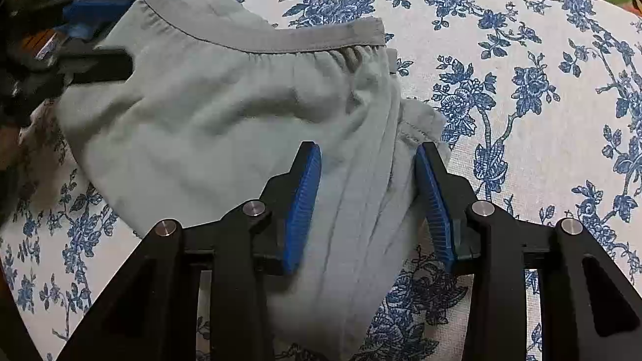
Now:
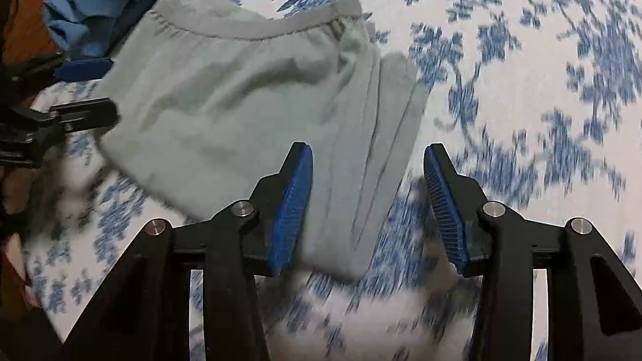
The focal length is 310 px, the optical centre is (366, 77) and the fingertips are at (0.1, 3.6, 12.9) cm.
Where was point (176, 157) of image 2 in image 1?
[150, 184]
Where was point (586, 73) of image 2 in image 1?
[623, 136]
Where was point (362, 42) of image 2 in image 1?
[380, 77]
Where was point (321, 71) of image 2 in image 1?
[327, 108]
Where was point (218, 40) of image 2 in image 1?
[210, 45]
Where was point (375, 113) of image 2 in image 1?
[389, 170]
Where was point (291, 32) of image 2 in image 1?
[296, 52]
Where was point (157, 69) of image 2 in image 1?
[140, 69]
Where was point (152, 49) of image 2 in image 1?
[138, 44]
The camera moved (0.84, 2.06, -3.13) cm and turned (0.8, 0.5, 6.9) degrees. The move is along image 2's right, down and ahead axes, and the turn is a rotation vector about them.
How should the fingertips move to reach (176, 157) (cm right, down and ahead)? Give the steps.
In image 1: (150, 184)
Lens distortion: too large to triangulate
Estimated depth ~ 14.1 cm
Right of the camera ~ -10.3 cm
Down from the camera ~ 4.3 cm
Offset = (right, down, depth) - fingertips = (-10.3, 4.3, 14.1) - (0.1, 3.6, 12.9) = (-10.4, 0.7, 1.2) cm
If I closed now, would that point be between the fingertips? no
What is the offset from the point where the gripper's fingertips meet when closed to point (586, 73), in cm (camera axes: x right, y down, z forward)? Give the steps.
In image 1: (623, 136)
Lens distortion: too large to triangulate
Estimated depth ~ 16.2 cm
Right of the camera ~ 14.2 cm
Down from the camera ~ -0.3 cm
Offset = (right, down, depth) - fingertips = (14.2, -0.3, 16.2) - (0.1, 3.6, 12.9) = (14.1, -3.9, 3.3) cm
If I closed now, would that point be between the fingertips? no
